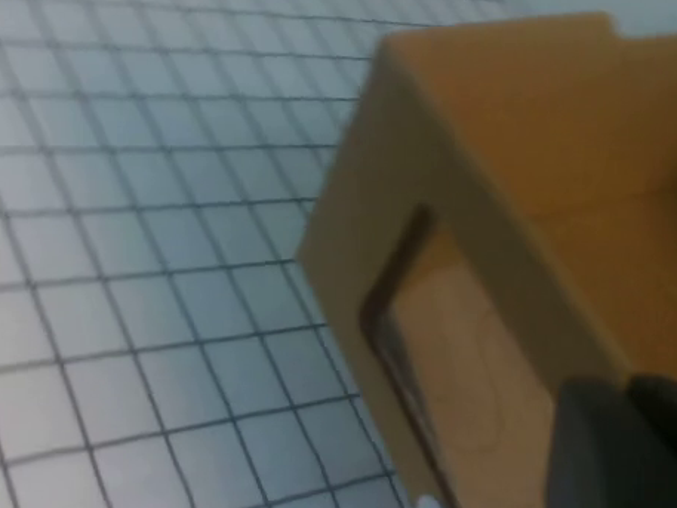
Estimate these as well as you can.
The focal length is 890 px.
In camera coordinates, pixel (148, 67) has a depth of 60 cm.
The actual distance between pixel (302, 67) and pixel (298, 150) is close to 10 cm.
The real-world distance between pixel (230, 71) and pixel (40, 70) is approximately 14 cm.
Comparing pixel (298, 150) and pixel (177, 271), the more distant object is pixel (298, 150).
